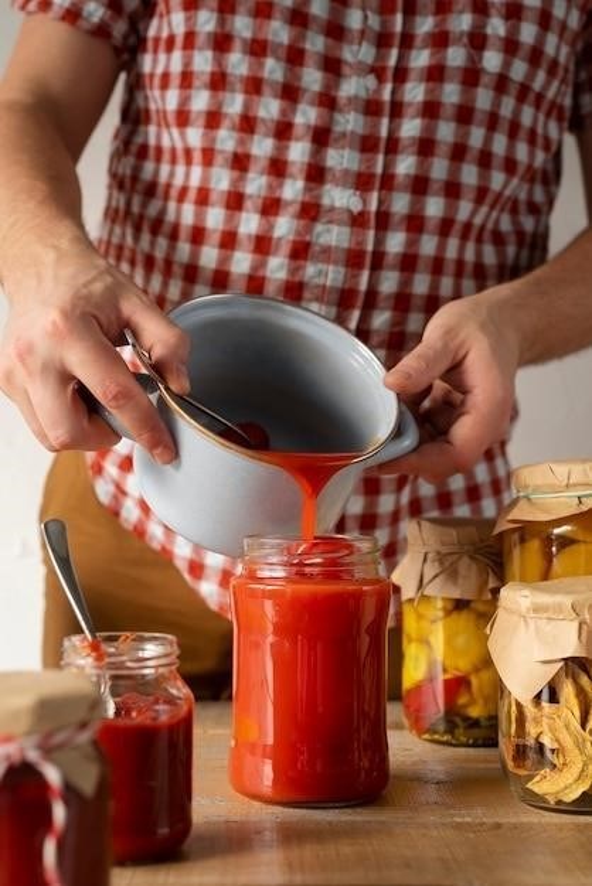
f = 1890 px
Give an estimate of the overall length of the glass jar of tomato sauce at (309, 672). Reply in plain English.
In real life, the glass jar of tomato sauce at (309, 672) is about 14.8 centimetres long.

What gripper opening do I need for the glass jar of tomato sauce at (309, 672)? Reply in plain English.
The physical width of the glass jar of tomato sauce at (309, 672) comes out to 8.4 centimetres.

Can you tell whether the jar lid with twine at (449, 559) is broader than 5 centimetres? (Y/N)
Y.

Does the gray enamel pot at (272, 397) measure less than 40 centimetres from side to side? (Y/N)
Y.

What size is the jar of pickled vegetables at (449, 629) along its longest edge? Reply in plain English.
The longest measurement of the jar of pickled vegetables at (449, 629) is around 14.2 centimetres.

